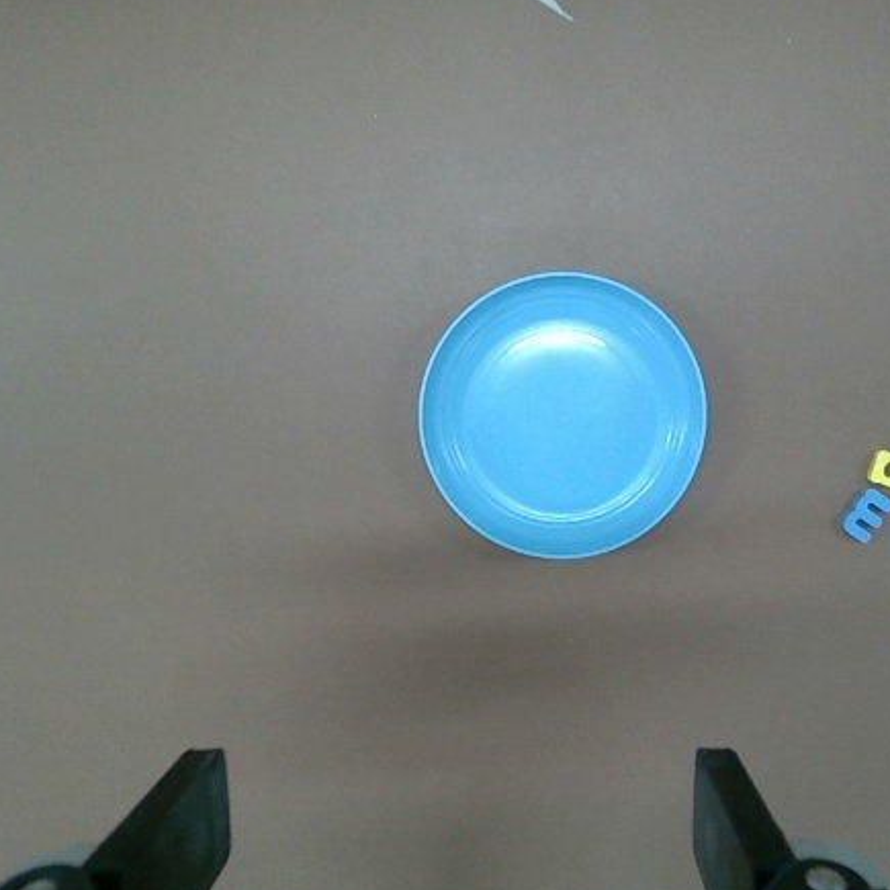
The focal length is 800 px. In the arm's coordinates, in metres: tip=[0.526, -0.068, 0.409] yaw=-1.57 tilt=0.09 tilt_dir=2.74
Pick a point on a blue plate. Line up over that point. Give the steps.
Blue plate: at (563, 397)
Where the gripper would land: (519, 456)
Error right in the image ~ 0.031 m
Error up in the image ~ 0.042 m
Image right, in the arm's axes = (cos(yaw), sin(yaw)) = (cos(-1.57), sin(-1.57)) = (0.001, -1.000)
Image up, in the arm's axes = (-sin(yaw), cos(yaw)) = (1.000, 0.001)
Move = error right * image right + error up * image up = 0.031 * (0.001, -1.000) + 0.042 * (1.000, 0.001) = (0.042, -0.031) m
Target = tip + move = (0.526, -0.068) + (0.042, -0.031) = (0.568, -0.099) m
Distance to move = sqrt(0.042**2 + (-0.031)**2) = 0.052 m
Already lined up (within 0.02 m)? 0.052 >= 0.02, so no
